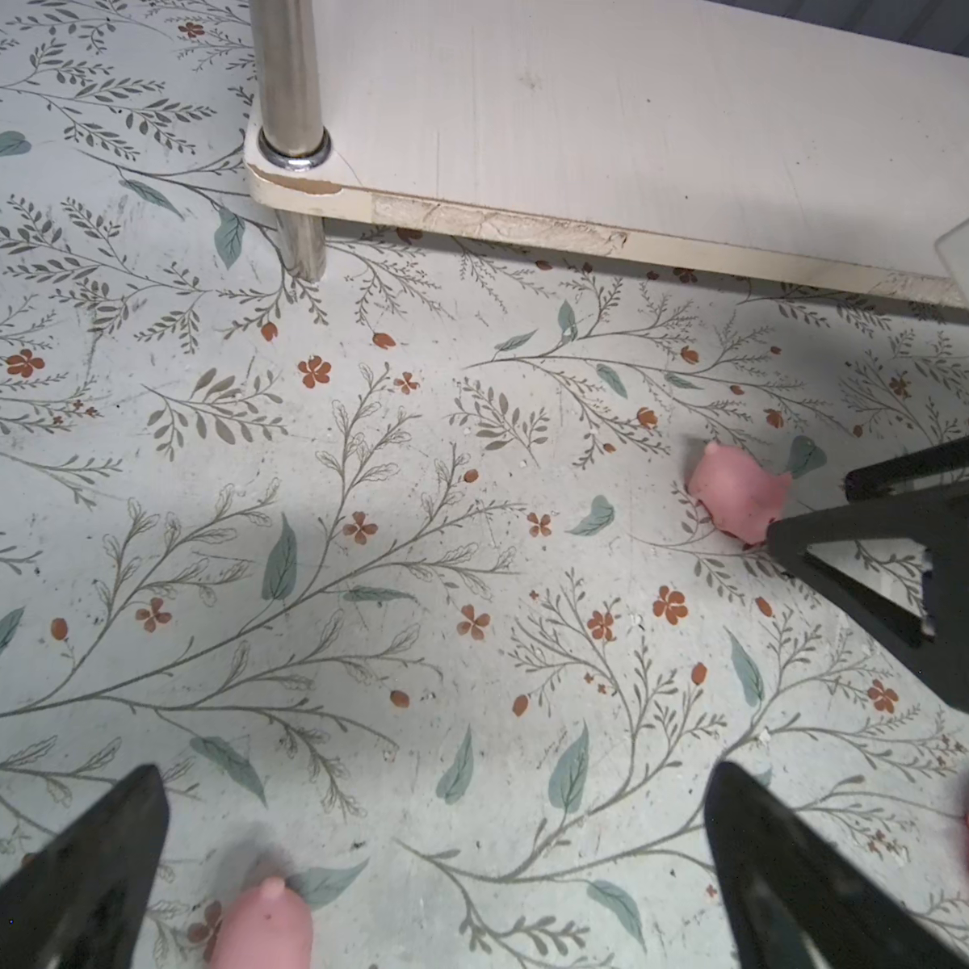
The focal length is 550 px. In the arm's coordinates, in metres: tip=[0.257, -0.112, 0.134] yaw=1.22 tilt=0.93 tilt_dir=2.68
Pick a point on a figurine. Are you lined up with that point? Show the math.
Figurine: at (265, 933)
Where the gripper would land if it went straight down: (383, 786)
Gap right in the image ≈ -0.036 m
Gap up in the image ≈ -0.036 m
Image right, in the arm's axes = (cos(yaw), sin(yaw)) = (cos(1.22), sin(1.22)) = (0.344, 0.939)
Image up, in the arm's axes = (-sin(yaw), cos(yaw)) = (-0.939, 0.344)
Move = gap right × image right + gap up × image up = -0.036 × (0.344, 0.939) + (-0.036) × (-0.939, 0.344) = (0.021, -0.046) m
Target = tip + move = (0.257, -0.112) + (0.021, -0.046) = (0.278, -0.158) m
Distance to move = √(0.021² + (-0.046)²) = 0.051 m
Lined up (within 0.02 m)? 0.051 ≥ 0.02, so no
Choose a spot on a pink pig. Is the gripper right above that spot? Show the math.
Pink pig: at (744, 496)
Where the gripper would land if it went straight down: (383, 786)
Gap right in the image ≈ 0.161 m
Gap up in the image ≈ 0.109 m
Image right, in the arm's axes = (cos(yaw), sin(yaw)) = (cos(1.22), sin(1.22)) = (0.344, 0.939)
Image up, in the arm's axes = (-sin(yaw), cos(yaw)) = (-0.939, 0.344)
Move = gap right × image right + gap up × image up = 0.161 × (0.344, 0.939) + 0.109 × (-0.939, 0.344) = (-0.047, 0.189) m
Target = tip + move = (0.257, -0.112) + (-0.047, 0.189) = (0.210, 0.077) m
Distance to move = √((-0.047)² + 0.189²) = 0.195 m
Lined up (within 0.02 m)? 0.195 ≥ 0.02, so no
